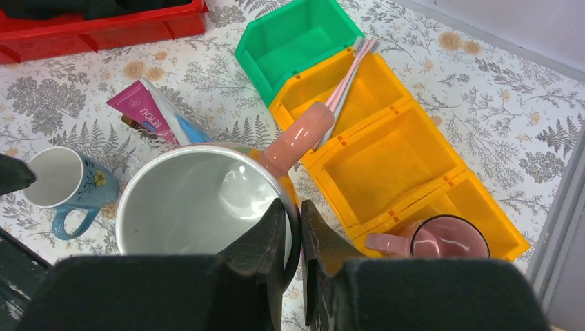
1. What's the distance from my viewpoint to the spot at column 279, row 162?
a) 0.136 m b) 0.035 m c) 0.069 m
a
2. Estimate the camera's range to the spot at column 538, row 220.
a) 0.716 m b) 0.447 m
b
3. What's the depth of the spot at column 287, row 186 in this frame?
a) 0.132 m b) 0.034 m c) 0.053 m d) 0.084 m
a
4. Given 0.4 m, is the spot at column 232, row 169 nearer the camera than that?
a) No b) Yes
b
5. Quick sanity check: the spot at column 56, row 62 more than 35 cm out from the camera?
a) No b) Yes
b
